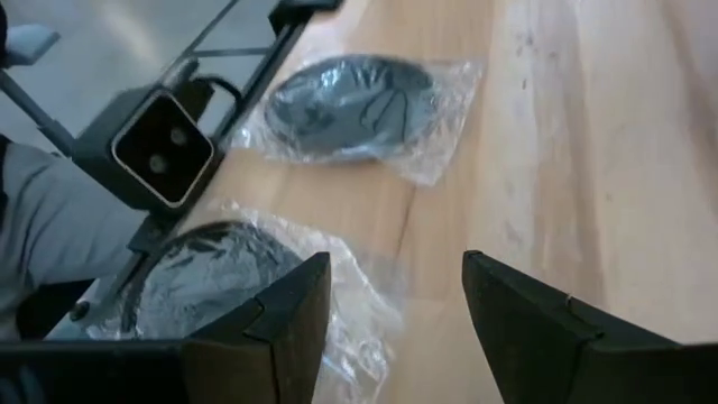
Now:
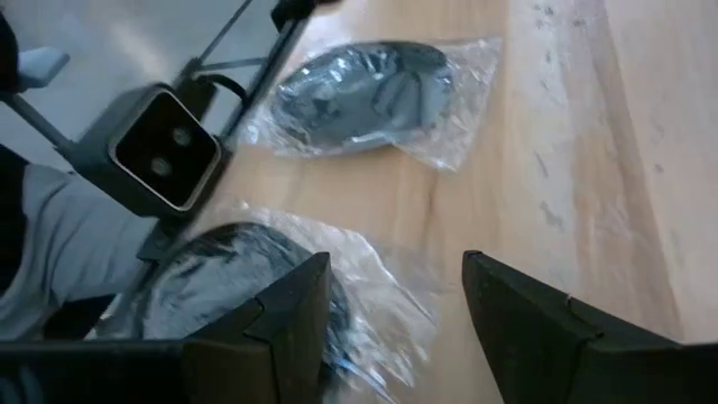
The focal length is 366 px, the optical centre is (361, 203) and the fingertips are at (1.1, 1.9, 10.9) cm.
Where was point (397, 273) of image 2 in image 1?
[372, 277]
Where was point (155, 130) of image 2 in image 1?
[154, 130]
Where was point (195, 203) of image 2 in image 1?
[187, 201]
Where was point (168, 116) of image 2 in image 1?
[168, 117]
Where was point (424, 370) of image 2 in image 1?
[391, 366]
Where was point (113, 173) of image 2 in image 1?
[112, 168]
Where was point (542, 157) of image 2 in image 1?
[509, 179]
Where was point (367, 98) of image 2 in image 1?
[356, 111]
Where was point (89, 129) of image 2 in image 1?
[90, 124]
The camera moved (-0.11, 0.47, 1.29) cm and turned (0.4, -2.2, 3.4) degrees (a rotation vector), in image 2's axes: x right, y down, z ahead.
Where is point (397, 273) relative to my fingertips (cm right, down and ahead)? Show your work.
In image 1: (372, 277)
Lens distortion: small
Without the rotation = (372, 277) rotated by (-0.4, 2.2, -3.4) degrees = (391, 279)
Disparity in x = 391 - 397 = -6 px, too small to triangulate
Depth ≈ 12.9 cm
Right of the camera = (x - centre x) × depth / focal length = (397 - 361) × 12.9 / 366 = 1.3 cm
Down from the camera = (y - centre y) × depth / focal length = (273 - 203) × 12.9 / 366 = 2.5 cm
Offset = (right, down, depth) - fingertips = (1.3, 2.5, 12.9) - (1.1, 1.9, 10.9) = (0.2, 0.6, 2.0) cm
Between the fingers? no
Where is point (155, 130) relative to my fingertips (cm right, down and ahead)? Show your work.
In image 1: (154, 130)
Lens distortion: small
Without the rotation = (154, 130) rotated by (-0.4, 2.2, -3.4) degrees = (169, 146)
Disparity in y = 146 - 130 = 16 px
Pixels from centre = 146 - 203 = -57 px
Depth = (focal length × move down - pixels from centre × move ahead) / disparity = (366 × 0.47 - (-57) × 1.29) / 16 = (172.02 - (-73.53)) / 16 = 245.55 / 16 = 15.3 cm
Right of the camera = (x - centre x) × depth / focal length = (155 - 361) × 15.3 / 366 = -8.6 cm
Down from the camera = (y - centre y) × depth / focal length = (130 - 203) × 15.3 / 366 = -3.1 cm
Offset = (right, down, depth) - fingertips = (-8.6, -3.1, 15.3) - (1.1, 1.9, 10.9) = (-9.7, -5.0, 4.4) cm
Between the fingers? no
